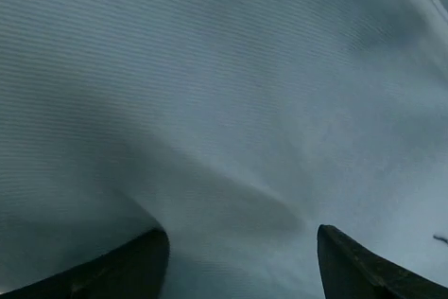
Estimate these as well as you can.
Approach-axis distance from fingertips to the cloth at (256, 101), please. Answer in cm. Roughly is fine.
3 cm
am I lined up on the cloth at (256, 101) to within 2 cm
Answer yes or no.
no
